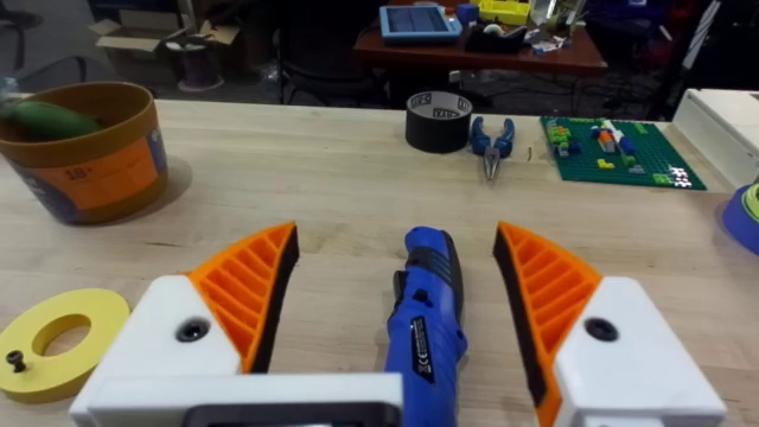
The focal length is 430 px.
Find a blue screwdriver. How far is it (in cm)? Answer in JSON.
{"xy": [426, 320], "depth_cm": 30.3}
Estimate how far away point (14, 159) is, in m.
0.379
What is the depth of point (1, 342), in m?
0.312
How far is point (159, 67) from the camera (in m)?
3.038
